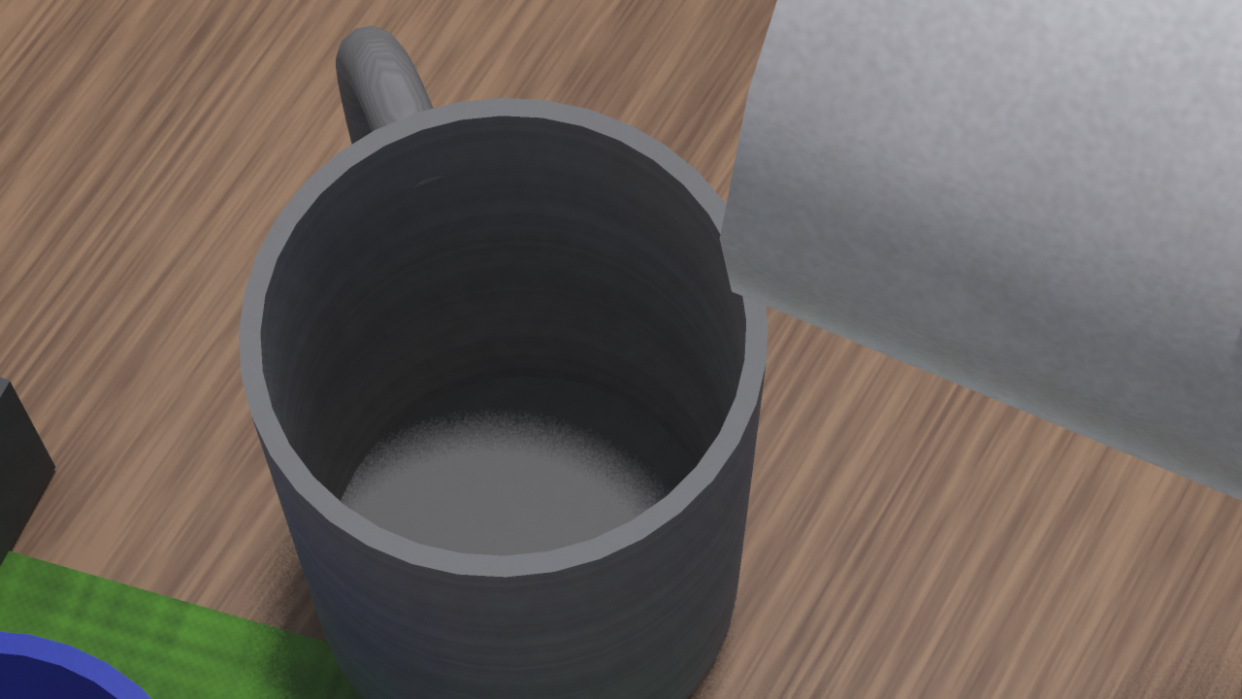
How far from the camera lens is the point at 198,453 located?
1.481 feet

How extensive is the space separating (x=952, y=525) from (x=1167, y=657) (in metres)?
0.04

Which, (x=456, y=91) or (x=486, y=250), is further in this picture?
(x=456, y=91)

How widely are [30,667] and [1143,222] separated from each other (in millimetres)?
217

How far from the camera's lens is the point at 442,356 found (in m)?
0.44

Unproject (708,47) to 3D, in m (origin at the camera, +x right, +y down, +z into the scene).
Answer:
(0.017, -0.058, 0.487)

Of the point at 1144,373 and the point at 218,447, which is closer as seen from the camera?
the point at 1144,373

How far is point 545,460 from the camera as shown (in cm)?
44.5

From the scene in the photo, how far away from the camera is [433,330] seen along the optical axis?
42.6 centimetres

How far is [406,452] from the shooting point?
1.462 feet

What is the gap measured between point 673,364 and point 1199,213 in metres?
0.25

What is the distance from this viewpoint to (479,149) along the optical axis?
0.38 m

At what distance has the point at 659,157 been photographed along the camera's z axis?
1.199 ft

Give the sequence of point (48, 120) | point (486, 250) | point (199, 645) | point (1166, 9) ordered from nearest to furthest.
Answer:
point (1166, 9), point (486, 250), point (199, 645), point (48, 120)

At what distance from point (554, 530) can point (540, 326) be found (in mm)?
36

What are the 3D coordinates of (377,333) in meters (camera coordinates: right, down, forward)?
(-0.040, -0.003, 0.414)

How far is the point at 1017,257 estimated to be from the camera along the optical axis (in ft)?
0.58
